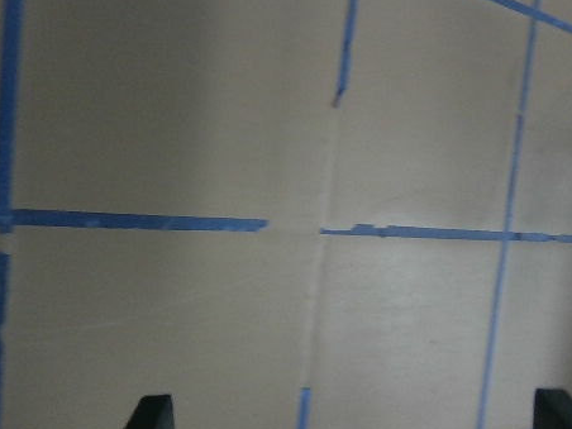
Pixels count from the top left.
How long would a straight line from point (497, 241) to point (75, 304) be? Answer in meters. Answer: 0.405
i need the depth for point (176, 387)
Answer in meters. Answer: 0.435
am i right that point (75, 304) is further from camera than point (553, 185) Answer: No.
